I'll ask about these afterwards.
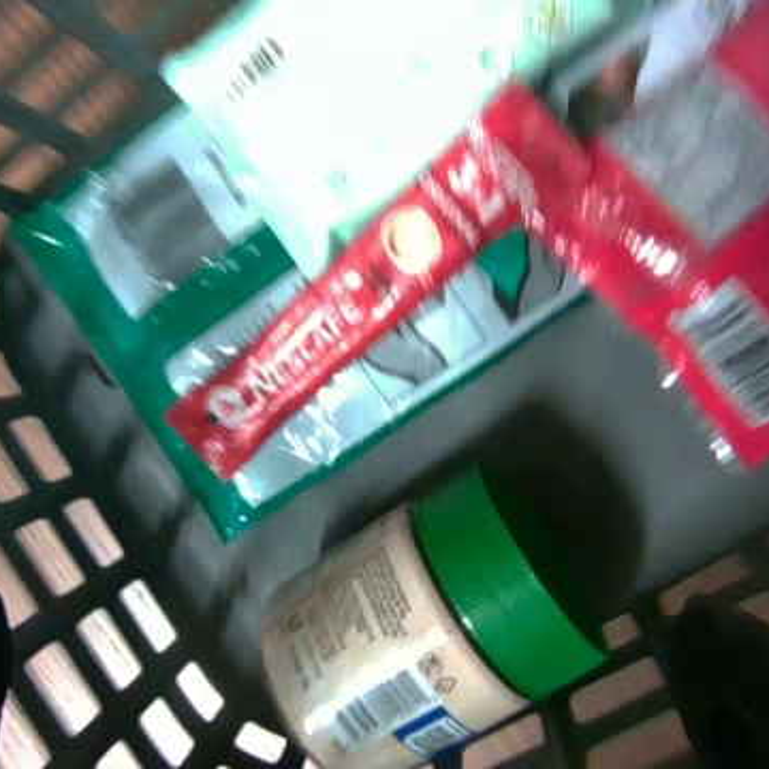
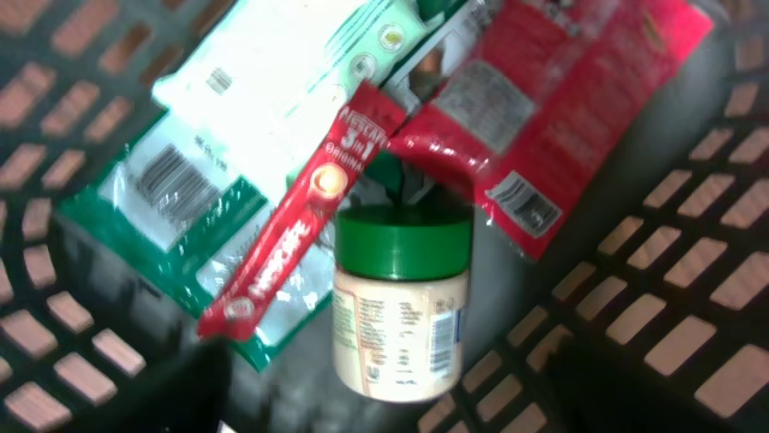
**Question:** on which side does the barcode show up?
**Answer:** Right.

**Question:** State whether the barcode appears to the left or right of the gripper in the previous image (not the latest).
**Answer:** Right.

